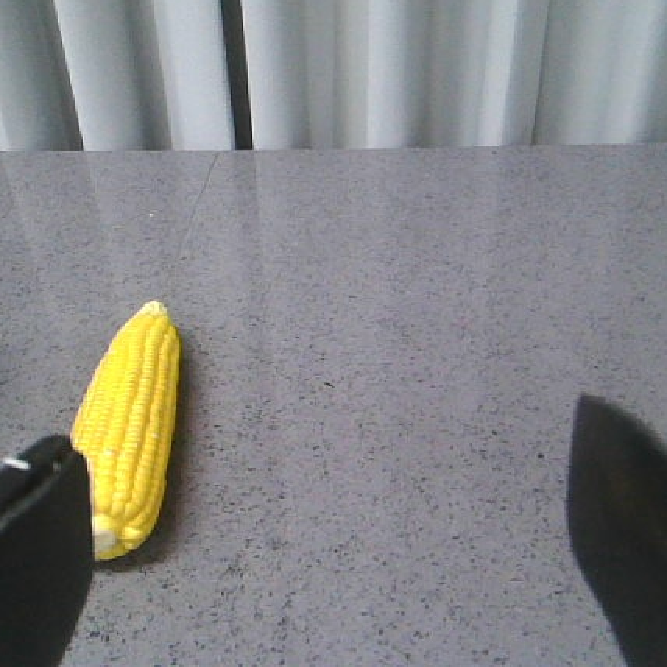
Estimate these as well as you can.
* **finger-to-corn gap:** 10.8 in
